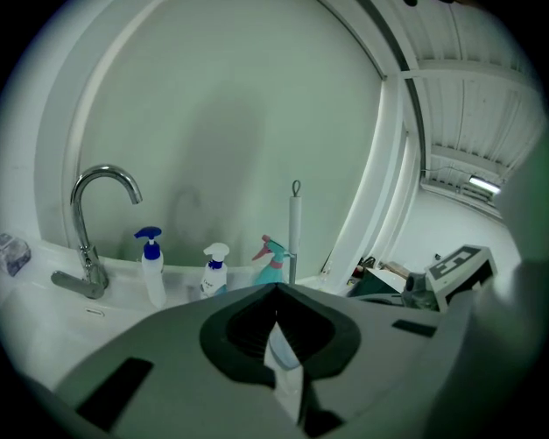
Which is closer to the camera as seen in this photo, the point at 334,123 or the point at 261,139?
the point at 261,139

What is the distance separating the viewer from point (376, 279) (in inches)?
39.85

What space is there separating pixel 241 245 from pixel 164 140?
495mm

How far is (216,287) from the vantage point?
0.239m

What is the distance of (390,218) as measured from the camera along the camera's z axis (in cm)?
138.5

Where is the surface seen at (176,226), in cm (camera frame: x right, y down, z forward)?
(-35.4, 2.5, 41.6)

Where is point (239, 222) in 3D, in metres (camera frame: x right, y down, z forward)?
(-0.145, 0.011, 0.536)

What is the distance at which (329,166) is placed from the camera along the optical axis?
0.677 meters

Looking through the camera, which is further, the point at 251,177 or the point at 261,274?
the point at 251,177

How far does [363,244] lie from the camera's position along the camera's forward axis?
918 mm

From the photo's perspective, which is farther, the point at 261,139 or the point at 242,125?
the point at 261,139

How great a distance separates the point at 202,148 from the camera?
37.2 centimetres

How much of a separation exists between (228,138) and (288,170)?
0.916 feet

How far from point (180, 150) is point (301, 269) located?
3.114 ft

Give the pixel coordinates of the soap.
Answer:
(282, 354)

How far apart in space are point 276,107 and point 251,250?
2.057 feet

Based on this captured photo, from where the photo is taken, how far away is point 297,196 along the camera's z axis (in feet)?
0.949

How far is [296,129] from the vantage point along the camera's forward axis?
502 mm
